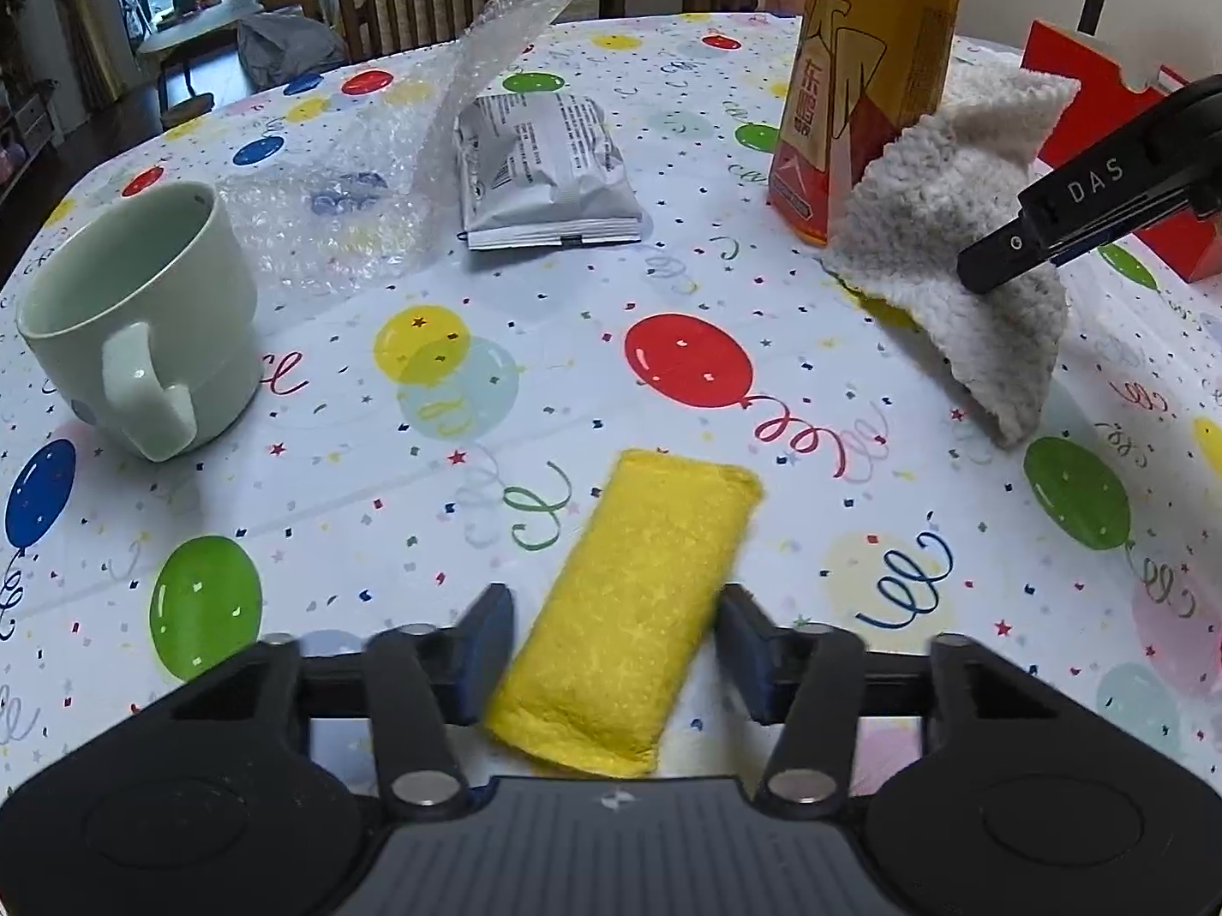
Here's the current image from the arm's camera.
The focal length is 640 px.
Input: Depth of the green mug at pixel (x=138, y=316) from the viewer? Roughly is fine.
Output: The distance between the lens and the green mug at pixel (x=138, y=316) is 14 cm.
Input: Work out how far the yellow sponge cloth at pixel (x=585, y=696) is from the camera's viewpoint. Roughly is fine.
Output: The z-distance from the camera to the yellow sponge cloth at pixel (x=585, y=696) is 13 cm.
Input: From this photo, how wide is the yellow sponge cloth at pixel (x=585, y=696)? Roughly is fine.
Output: The width across the yellow sponge cloth at pixel (x=585, y=696) works out to 4 cm.
